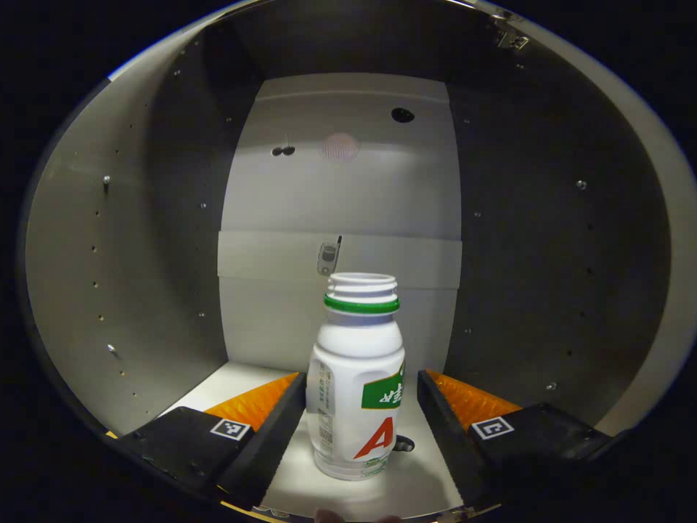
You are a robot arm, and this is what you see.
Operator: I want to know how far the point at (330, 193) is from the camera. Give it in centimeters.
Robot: 30.3
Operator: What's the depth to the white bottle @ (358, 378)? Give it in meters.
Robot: 0.092
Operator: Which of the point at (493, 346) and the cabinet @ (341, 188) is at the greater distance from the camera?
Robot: cabinet @ (341, 188)
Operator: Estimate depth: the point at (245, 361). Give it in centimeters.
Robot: 30.9
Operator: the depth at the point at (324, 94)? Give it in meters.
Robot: 0.306
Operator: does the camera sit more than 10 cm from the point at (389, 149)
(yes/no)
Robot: Yes
